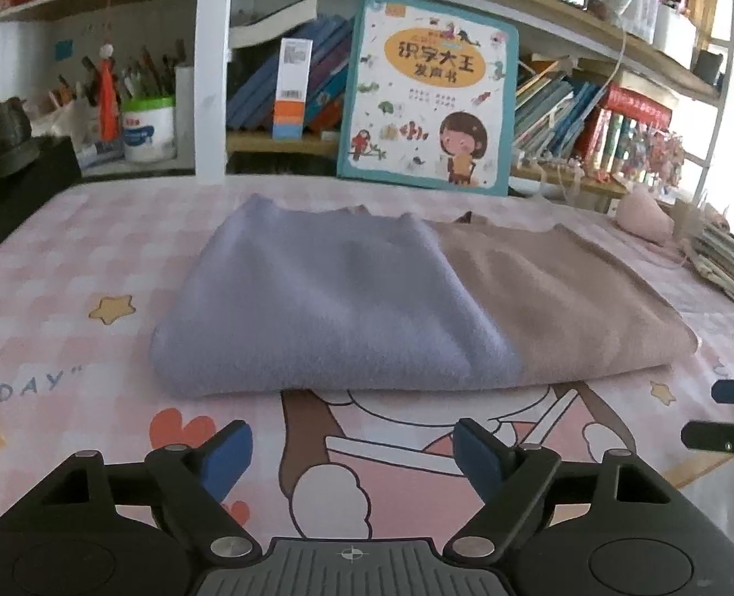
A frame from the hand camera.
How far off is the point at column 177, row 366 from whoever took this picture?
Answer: 186 mm
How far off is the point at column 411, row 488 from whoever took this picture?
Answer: 171 mm
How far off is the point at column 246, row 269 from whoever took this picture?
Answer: 248 mm
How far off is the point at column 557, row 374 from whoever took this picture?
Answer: 229 mm
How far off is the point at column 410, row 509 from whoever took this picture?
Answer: 162 mm
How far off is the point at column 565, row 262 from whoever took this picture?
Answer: 343 mm
